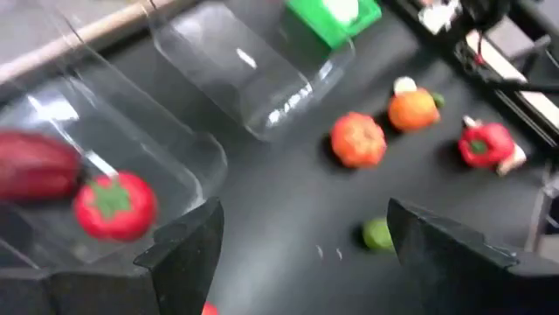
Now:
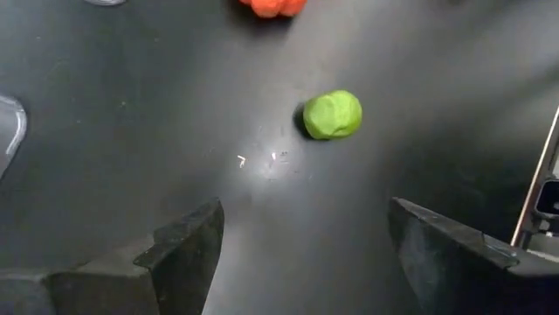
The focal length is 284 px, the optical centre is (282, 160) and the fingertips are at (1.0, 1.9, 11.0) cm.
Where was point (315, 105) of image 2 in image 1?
[374, 225]
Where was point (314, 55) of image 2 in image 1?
[374, 192]
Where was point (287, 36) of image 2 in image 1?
[354, 177]
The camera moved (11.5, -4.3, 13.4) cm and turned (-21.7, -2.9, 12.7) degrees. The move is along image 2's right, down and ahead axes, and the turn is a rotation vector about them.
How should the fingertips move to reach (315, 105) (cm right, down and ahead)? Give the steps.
Match in image 1: (374, 225)
Lens distortion: small
With the camera's turn undone = (374, 225) rotated by (21.7, 2.9, -12.7) degrees = (390, 93)
Disparity in x = 390 − 315 = 75 px
Pixels from centre = 390 − 282 = 108 px
Depth = (focal length × move right − pixels from centre × move ahead) / disparity = (284 × 11.5 − 108 × 13.4) / 75 = (3266 − 1447.2) / 75 = 1818.8 / 75 = 24.3 cm
Right of the camera = (x − centre x) × depth / focal length = (315 − 282) × 24.3 / 284 = 2.8 cm
Down from the camera = (y − centre y) × depth / focal length = (105 − 160) × 24.3 / 284 = -4.7 cm
From the fingertips = (right, down, depth) − fingertips = (2.8, -4.7, 24.3) − (1.0, 1.9, 11.0) = (1.8, -6.6, 13.3) cm
Would the fingertips close on that exact spot? no
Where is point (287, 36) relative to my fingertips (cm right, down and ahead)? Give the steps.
Match in image 1: (354, 177)
Lens distortion: small
With the camera's turn undone = (354, 177) rotated by (21.7, 2.9, -12.7) degrees = (364, 47)
Disparity in x = 364 − 287 = 77 px
Pixels from centre = 364 − 282 = 82 px
Depth = (focal length × move right − pixels from centre × move ahead) / disparity = (284 × 11.5 − 82 × 13.4) / 77 = (3266 − 1098.8) / 77 = 2167.2 / 77 = 28.1 cm
Right of the camera = (x − centre x) × depth / focal length = (287 − 282) × 28.1 / 284 = 0.5 cm
Down from the camera = (y − centre y) × depth / focal length = (36 − 160) × 28.1 / 284 = -12.3 cm
From the fingertips = (right, down, depth) − fingertips = (0.5, -12.3, 28.1) − (1.0, 1.9, 11.0) = (-0.5, -14.2, 17.1) cm
Would the fingertips close on that exact spot? no
